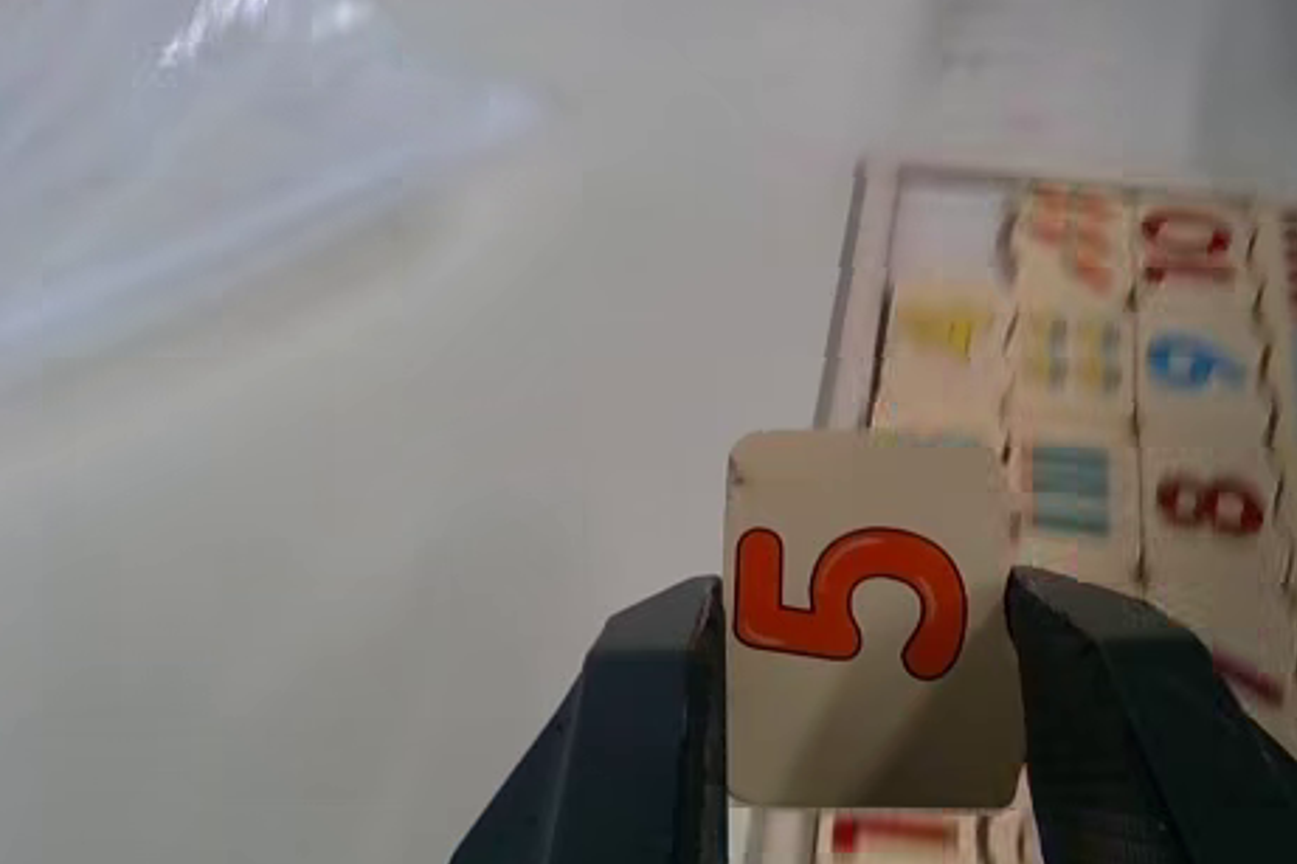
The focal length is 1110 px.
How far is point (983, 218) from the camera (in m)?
0.27
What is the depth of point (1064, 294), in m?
0.26
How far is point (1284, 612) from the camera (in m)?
0.21
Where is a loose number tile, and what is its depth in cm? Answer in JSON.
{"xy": [870, 623], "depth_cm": 9.8}
